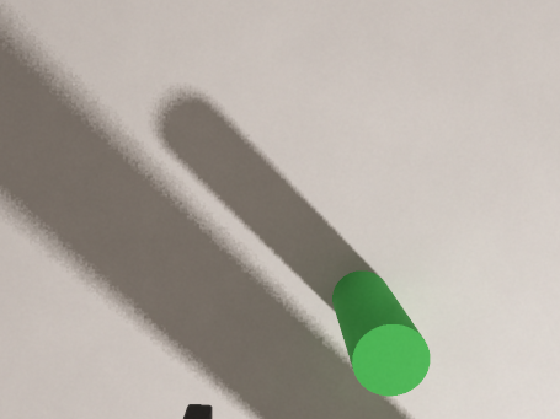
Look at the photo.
**Question:** At what distance from the camera does point (400, 164) appear? Round it.
**Answer:** 29 cm.

**Question:** Tell me how far into the scene point (458, 358) sits, measured from the camera. Round it.
**Answer:** 31 cm.

**Question:** Pick the nearer of the cylinder at (379, 336) and point (142, 70).
**Answer:** The cylinder at (379, 336).

**Question:** Find the depth of point (465, 395). Round it.
**Answer:** 32 cm.

**Question:** Give the depth of point (233, 200) relative to the camera. Round it.
**Answer:** 29 cm.

**Question:** More than 20 cm between the camera and point (457, 342)?
**Answer:** Yes.

